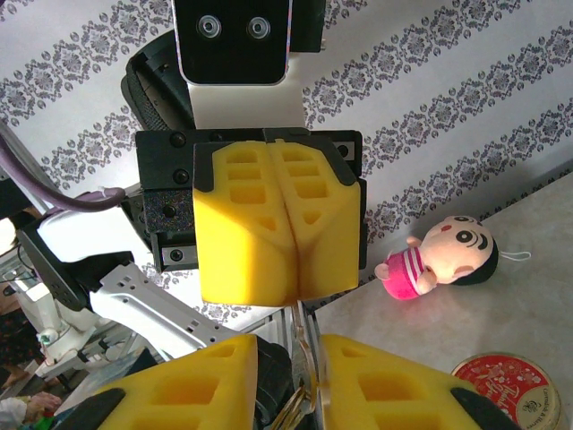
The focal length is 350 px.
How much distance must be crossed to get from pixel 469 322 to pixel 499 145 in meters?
0.40

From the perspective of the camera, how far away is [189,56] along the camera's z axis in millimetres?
137

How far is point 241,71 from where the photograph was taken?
5.68 inches

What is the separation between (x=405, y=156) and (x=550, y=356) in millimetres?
413

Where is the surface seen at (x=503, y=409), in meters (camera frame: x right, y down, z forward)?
(0.202, 0.178, 0.325)

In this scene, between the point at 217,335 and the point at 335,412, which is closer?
the point at 335,412

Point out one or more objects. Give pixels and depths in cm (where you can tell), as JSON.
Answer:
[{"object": "key", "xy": [295, 318]}, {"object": "padlock", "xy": [273, 394], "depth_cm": 39.1}]

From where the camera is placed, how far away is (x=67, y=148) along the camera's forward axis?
0.64 meters

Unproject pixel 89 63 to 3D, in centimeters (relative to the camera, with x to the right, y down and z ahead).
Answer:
(-34.0, -26.9, 60.3)

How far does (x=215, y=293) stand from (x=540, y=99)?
80.5 cm

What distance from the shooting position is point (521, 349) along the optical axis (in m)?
0.41

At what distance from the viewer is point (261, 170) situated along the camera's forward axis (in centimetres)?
11.3

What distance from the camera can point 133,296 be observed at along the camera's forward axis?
422 mm

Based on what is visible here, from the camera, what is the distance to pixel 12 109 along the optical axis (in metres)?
0.62

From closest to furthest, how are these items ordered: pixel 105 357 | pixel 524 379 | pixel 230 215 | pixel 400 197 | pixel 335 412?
pixel 335 412, pixel 230 215, pixel 524 379, pixel 400 197, pixel 105 357

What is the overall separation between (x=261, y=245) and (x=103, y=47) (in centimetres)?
66.9

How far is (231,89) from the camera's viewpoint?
150 mm

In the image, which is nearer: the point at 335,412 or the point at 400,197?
the point at 335,412
